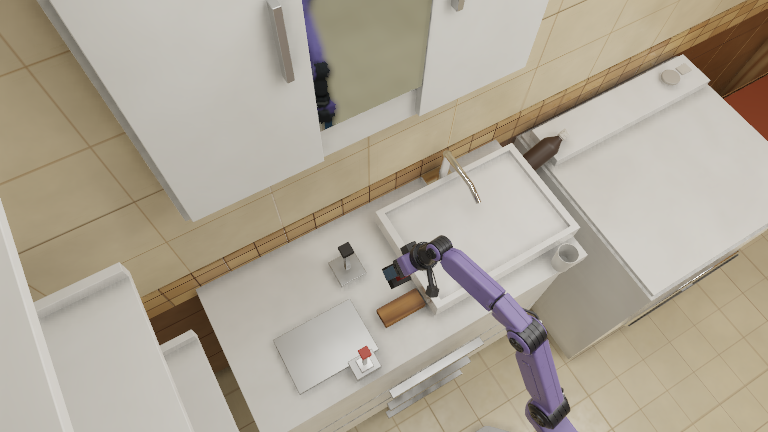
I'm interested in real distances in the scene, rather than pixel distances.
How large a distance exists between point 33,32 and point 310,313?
1.088m

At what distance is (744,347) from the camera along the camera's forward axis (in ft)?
8.497

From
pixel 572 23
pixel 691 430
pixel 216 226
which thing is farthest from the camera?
pixel 691 430

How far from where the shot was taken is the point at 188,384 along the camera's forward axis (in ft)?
5.013

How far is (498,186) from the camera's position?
185.4cm

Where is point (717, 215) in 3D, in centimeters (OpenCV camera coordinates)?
(114.3, -0.2, 191.7)

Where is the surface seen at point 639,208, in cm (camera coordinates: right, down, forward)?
(87.9, -2.6, 192.4)

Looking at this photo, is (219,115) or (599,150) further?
(599,150)

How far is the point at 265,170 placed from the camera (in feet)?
3.983

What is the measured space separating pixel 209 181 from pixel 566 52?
120.0 cm

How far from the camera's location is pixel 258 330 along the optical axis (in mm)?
1677

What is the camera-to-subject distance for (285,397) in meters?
1.591

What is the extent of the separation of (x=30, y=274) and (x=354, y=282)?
0.861 m

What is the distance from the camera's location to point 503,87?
1726 mm

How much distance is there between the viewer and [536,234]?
5.831ft

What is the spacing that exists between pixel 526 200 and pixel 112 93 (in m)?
1.329

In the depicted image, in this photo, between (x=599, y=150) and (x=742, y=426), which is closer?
(x=599, y=150)

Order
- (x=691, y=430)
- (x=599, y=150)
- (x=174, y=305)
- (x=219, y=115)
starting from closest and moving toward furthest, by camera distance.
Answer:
1. (x=219, y=115)
2. (x=174, y=305)
3. (x=599, y=150)
4. (x=691, y=430)

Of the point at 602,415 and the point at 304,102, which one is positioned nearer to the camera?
the point at 304,102

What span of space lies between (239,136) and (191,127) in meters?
0.108

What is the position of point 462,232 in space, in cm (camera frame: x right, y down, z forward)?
(24.9, 5.2, 177.5)

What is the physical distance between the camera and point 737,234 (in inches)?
74.26

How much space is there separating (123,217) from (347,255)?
603mm
